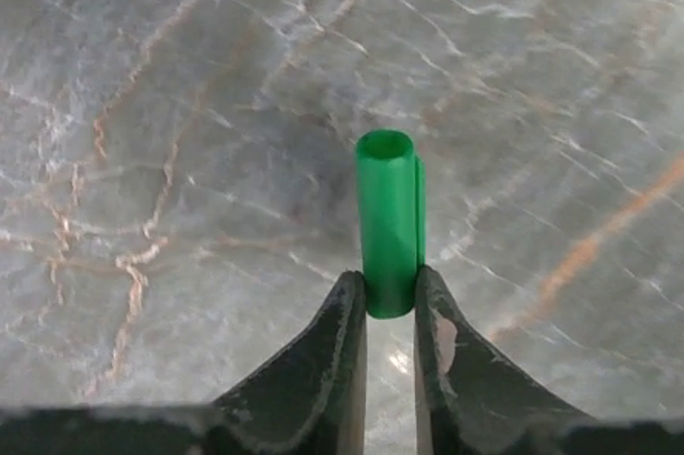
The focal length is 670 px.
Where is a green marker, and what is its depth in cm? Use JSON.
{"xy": [391, 169], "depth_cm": 11.9}
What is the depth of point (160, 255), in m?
0.154
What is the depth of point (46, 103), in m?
0.129
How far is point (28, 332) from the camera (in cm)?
16.5
